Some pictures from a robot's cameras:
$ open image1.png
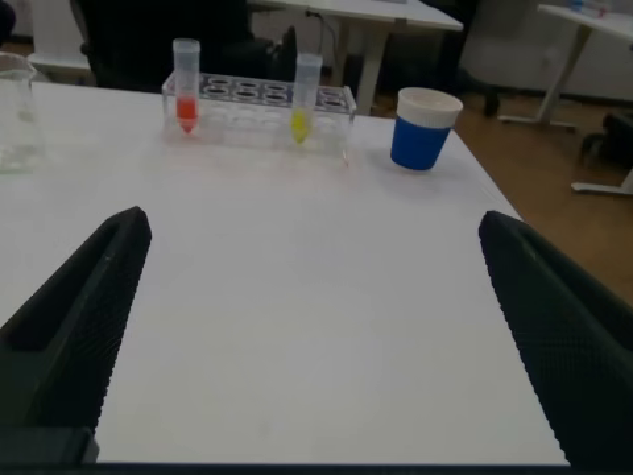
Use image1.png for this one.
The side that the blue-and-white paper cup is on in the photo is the right.
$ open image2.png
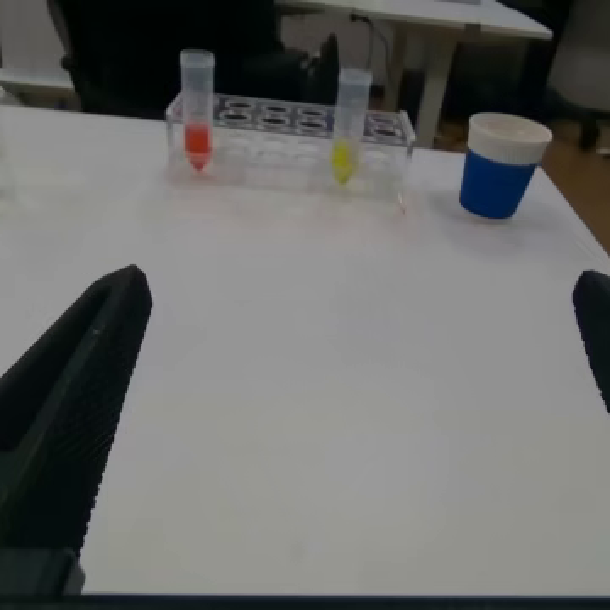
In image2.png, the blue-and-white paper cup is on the right.
